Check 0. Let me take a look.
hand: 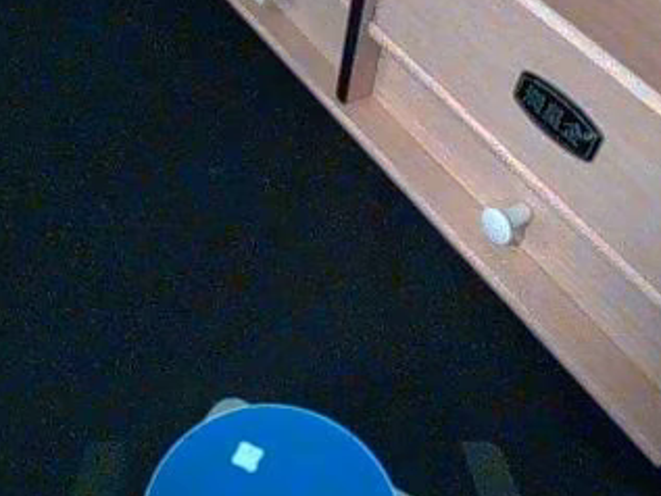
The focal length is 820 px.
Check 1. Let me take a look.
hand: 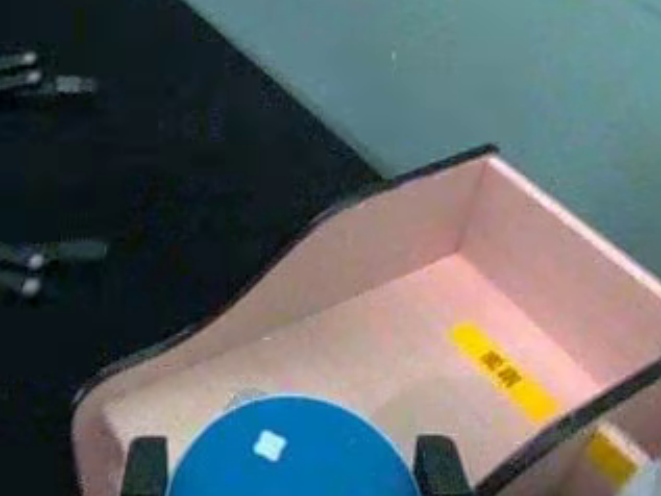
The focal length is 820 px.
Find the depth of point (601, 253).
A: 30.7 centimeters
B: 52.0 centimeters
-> A: 30.7 centimeters
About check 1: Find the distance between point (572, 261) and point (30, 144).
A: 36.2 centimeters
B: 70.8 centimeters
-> A: 36.2 centimeters
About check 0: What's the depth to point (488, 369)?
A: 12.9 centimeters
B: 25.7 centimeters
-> B: 25.7 centimeters
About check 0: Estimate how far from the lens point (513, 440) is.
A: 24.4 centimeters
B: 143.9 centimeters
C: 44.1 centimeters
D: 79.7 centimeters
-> A: 24.4 centimeters
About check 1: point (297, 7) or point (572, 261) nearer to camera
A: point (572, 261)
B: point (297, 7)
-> A: point (572, 261)
